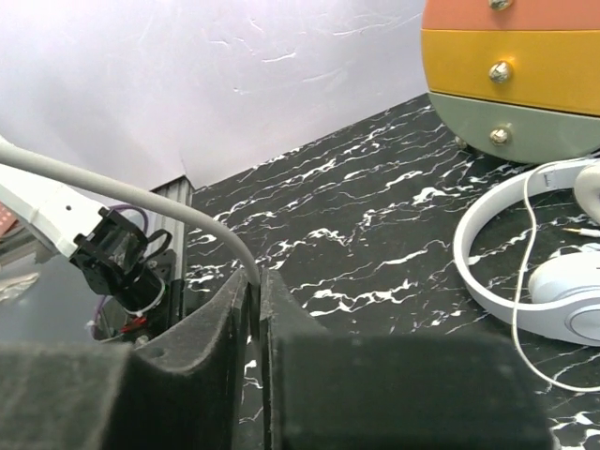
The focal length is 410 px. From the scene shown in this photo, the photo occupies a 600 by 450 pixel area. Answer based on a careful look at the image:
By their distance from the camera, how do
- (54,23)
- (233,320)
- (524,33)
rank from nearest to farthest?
(233,320), (524,33), (54,23)

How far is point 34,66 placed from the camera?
0.65 metres

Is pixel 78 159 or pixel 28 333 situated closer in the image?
pixel 28 333

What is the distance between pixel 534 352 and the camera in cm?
35.5

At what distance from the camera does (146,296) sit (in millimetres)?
531

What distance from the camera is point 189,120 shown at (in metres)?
0.75

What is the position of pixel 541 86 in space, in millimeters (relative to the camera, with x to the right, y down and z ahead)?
(243, -139, 423)

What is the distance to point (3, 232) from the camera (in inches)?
35.44

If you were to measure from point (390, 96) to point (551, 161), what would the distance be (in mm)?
373

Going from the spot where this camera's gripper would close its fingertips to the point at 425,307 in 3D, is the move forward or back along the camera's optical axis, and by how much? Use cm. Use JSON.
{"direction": "forward", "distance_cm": 27.5}

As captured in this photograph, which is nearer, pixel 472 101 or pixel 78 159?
pixel 472 101

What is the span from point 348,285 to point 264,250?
0.487 feet

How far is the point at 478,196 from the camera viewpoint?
0.51 metres

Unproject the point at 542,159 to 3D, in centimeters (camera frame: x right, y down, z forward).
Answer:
(27.3, -7.3, 47.3)

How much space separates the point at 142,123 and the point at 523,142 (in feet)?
2.01

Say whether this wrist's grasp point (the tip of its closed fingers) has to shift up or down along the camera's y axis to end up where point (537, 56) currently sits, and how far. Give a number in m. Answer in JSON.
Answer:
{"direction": "up", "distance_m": 0.183}

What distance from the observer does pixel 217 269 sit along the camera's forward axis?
580mm

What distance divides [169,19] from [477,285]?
1.964ft

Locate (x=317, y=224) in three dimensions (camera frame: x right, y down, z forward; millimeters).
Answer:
(23, -1, 577)

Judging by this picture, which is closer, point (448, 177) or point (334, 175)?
point (448, 177)

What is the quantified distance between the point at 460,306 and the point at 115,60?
64.2 cm

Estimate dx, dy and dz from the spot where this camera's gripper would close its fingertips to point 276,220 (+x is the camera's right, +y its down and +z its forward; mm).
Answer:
(-20, -25, 467)

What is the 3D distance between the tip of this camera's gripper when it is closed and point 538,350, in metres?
0.32

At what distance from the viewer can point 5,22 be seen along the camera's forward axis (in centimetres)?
60.2

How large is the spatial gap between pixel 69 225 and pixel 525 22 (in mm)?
523

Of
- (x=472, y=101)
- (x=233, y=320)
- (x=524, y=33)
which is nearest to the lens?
(x=233, y=320)

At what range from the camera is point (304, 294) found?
491 mm
